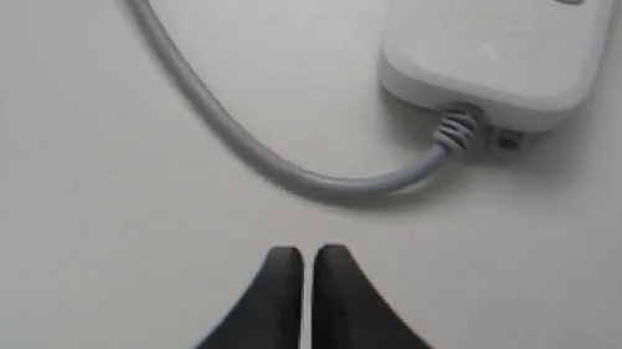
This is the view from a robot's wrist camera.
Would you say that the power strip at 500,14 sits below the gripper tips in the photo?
No.

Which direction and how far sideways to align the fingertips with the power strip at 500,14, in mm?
About 64 millimeters to the right.

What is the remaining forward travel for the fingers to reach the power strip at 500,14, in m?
About 0.110 meters, forward only.

